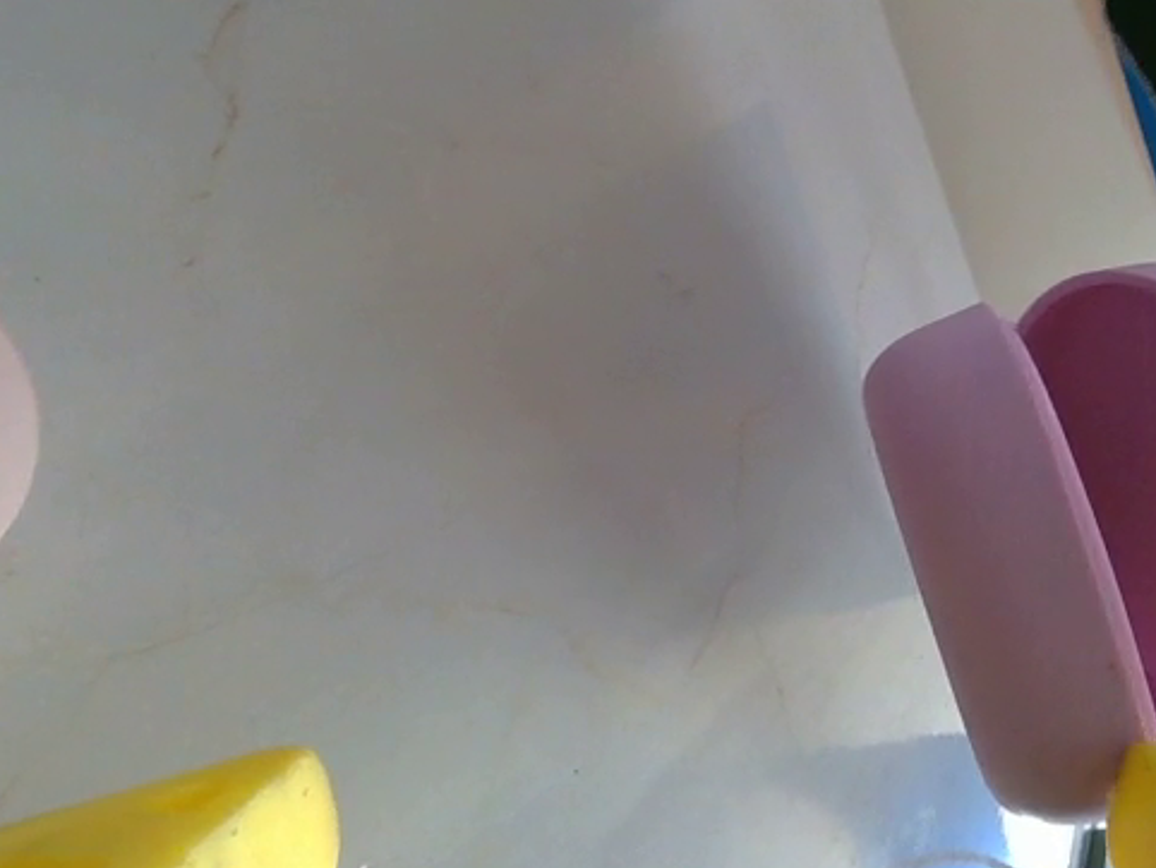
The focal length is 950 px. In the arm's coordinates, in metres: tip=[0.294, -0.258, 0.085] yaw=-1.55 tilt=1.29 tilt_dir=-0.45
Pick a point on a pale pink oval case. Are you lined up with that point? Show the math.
Pale pink oval case: pixel (1104, 437)
Where the gripper would land if lowered vertically: (268, 861)
Gap right in the image ≈ 0.024 m
Gap up in the image ≈ 0.041 m
Image right, in the arm's axes = (cos(yaw), sin(yaw)) = (cos(-1.55), sin(-1.55)) = (0.021, -1.000)
Image up, in the arm's axes = (-sin(yaw), cos(yaw)) = (1.000, 0.021)
Move = gap right × image right + gap up × image up = 0.024 × (0.021, -1.000) + 0.041 × (1.000, 0.021) = (0.042, -0.023) m
Target = tip + move = (0.294, -0.258) + (0.042, -0.023) = (0.336, -0.281) m
Length of the move = √(0.042² + (-0.023)²) = 0.048 m
Lined up (within 0.02 m)? 0.048 ≥ 0.02, so no
